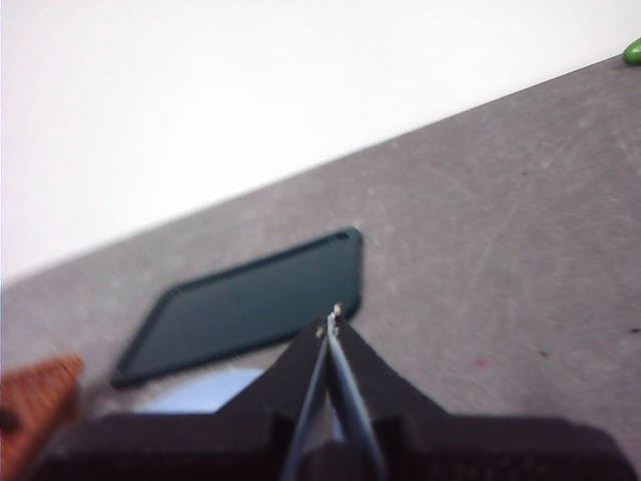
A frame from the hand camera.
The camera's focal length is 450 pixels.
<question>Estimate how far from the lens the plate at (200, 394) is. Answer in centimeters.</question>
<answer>It's about 35.0 centimeters away.</answer>
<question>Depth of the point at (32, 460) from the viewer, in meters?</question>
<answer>I'd say 0.321 meters.</answer>
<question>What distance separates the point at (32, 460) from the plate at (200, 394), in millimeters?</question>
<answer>~122 millimeters</answer>
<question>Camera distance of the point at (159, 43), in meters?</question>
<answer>Somewhere near 0.717 meters.</answer>
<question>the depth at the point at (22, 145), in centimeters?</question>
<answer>The point at (22, 145) sits about 81.1 centimeters away.</answer>
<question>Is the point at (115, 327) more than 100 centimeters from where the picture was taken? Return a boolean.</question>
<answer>False</answer>
